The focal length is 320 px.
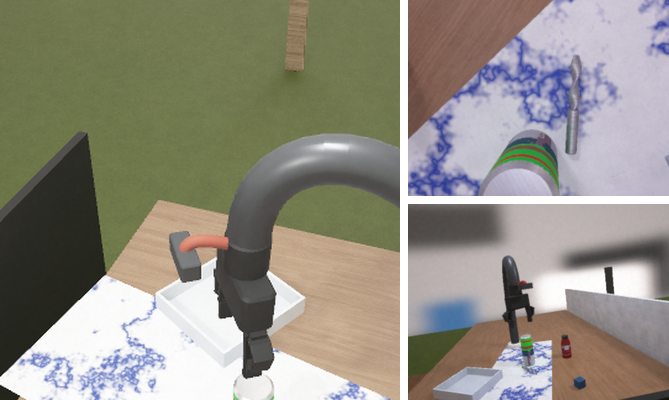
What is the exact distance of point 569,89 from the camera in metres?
0.34

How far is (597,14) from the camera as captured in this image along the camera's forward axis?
0.33 metres

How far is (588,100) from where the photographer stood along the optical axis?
0.34 m

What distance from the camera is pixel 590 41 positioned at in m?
0.34

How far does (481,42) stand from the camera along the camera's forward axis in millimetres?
341

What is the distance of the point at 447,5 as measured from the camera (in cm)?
34.0

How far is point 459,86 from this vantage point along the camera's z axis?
0.34 metres
